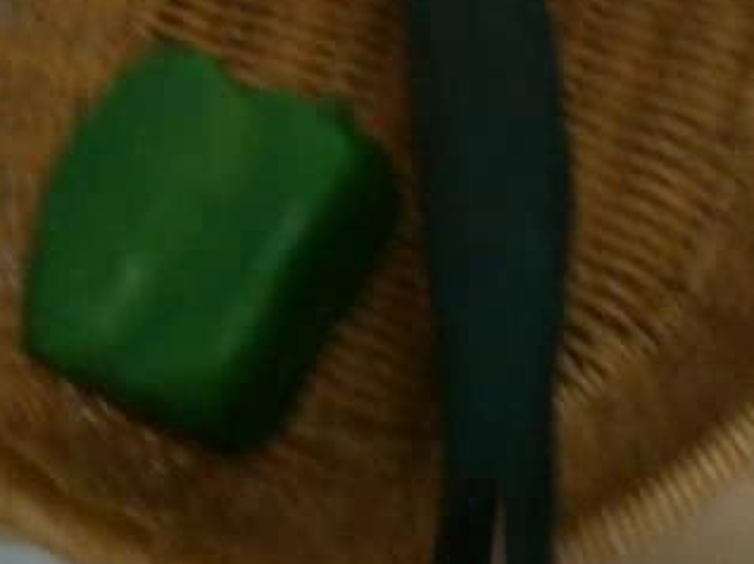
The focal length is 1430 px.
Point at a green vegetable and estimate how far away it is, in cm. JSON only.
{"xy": [215, 224], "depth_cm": 31.3}
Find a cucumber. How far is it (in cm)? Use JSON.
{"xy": [491, 124], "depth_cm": 30.3}
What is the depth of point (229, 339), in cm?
31.3
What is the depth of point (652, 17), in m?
0.38
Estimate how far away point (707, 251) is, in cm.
35.5
